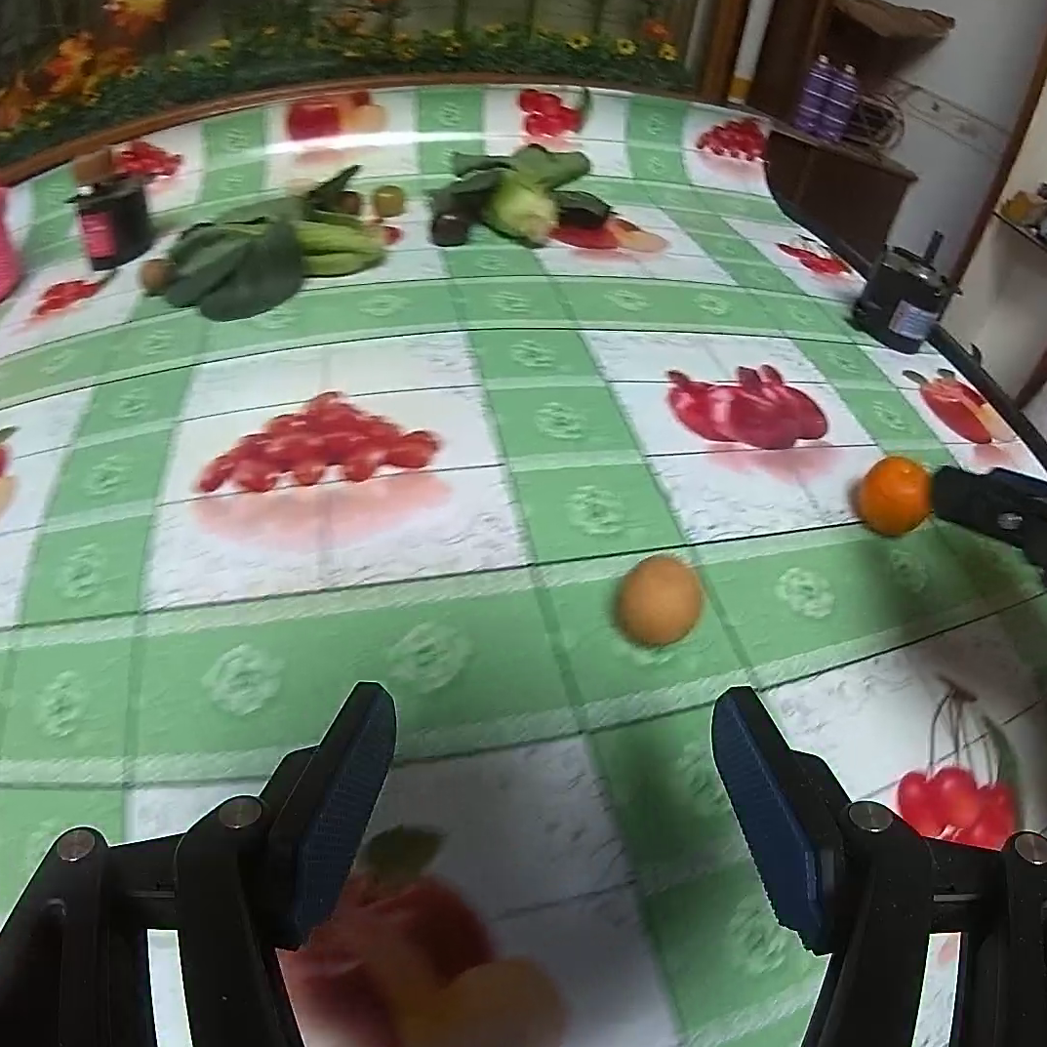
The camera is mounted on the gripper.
Could the gripper sweep through the whole left half of the photo and hit the dark jar? -> yes
Tallying items from right to left across the image, does the duller brownish-orange round fruit at <657, 598> get tallied before the dark jar? -> yes
With y growing downward, would a filter keeping objects whose y is smaller than the y of the dark jar keep the duller brownish-orange round fruit at <657, 598>? -> no
